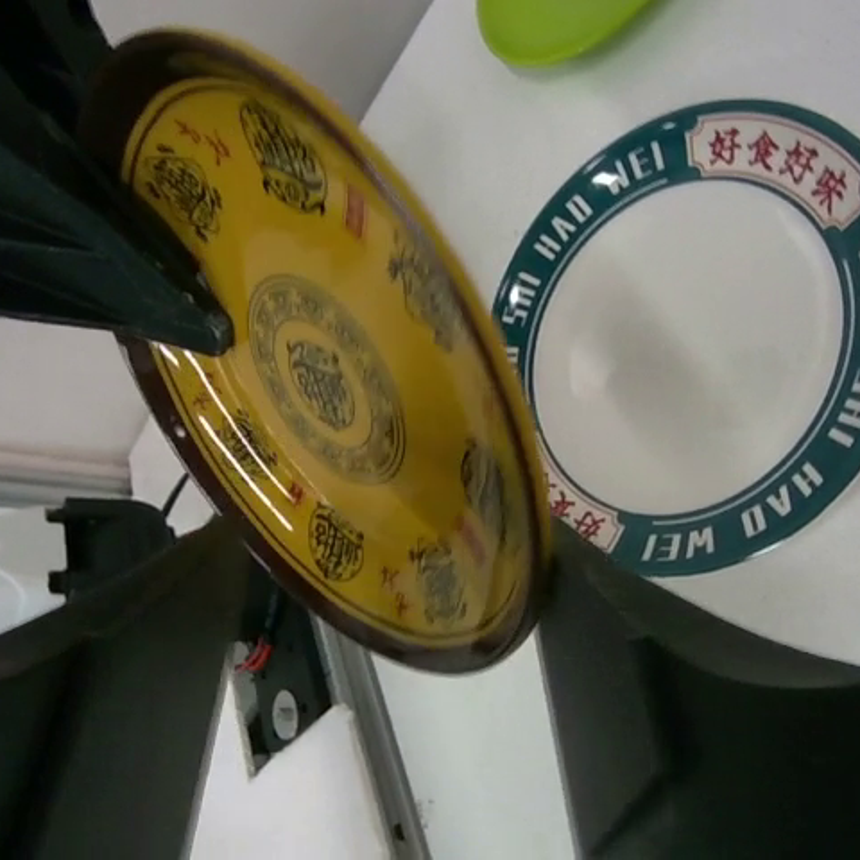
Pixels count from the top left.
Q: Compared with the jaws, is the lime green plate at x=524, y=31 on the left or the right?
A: Right!
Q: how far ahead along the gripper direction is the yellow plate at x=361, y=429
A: About 25 millimetres, forward only.
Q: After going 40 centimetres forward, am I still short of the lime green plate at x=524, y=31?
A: no
